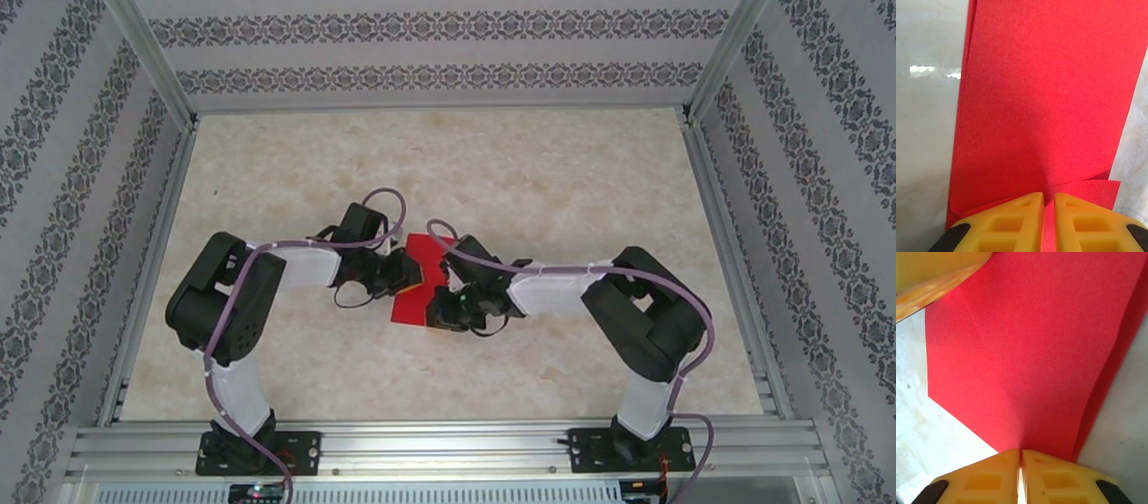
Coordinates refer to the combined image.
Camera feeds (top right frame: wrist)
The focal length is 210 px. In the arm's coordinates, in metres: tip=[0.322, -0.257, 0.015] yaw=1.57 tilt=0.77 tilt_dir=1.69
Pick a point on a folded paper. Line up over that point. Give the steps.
Folded paper: at (1050, 103)
Where the gripper would land: (1045, 200)
Error right in the picture ≈ 0.002 m
Error up in the picture ≈ 0.045 m
Picture right, in the arm's axes = (cos(yaw), sin(yaw)) = (cos(1.57), sin(1.57)) = (0.001, 1.000)
Picture up, in the arm's axes = (-sin(yaw), cos(yaw)) = (-1.000, 0.001)
Move = error right × picture right + error up × picture up = 0.002 × (0.001, 1.000) + 0.045 × (-1.000, 0.001) = (-0.045, 0.002) m
Target = tip + move = (0.322, -0.257) + (-0.045, 0.002) = (0.277, -0.255) m
Length of the move = √((-0.045)² + 0.002²) = 0.045 m
Lined up to begin with (within 0.02 m)? 0.045 ≥ 0.02, so no
